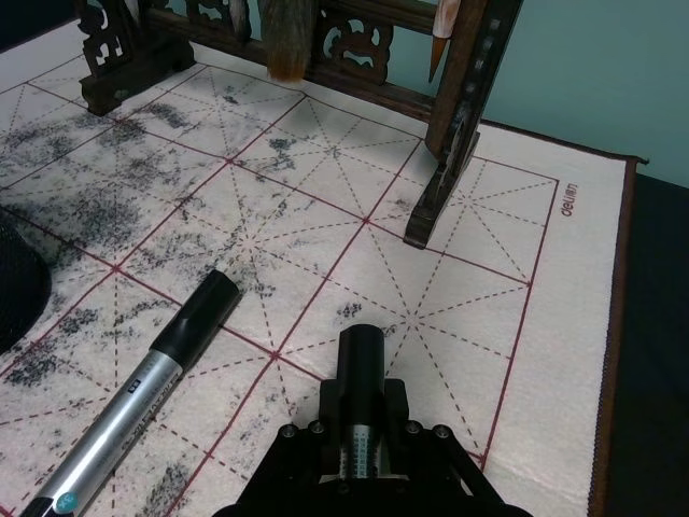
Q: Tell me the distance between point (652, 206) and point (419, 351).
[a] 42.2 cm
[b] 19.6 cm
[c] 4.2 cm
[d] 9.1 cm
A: [b]
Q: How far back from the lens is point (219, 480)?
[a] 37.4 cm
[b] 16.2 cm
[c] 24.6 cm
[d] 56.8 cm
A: [b]
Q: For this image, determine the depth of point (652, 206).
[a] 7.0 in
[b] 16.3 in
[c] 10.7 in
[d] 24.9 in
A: [c]
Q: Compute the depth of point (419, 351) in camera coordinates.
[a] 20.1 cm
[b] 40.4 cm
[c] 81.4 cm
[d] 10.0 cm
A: [a]
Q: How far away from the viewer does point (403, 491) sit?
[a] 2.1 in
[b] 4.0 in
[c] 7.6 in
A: [b]
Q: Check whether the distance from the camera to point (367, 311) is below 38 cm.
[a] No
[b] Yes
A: [b]
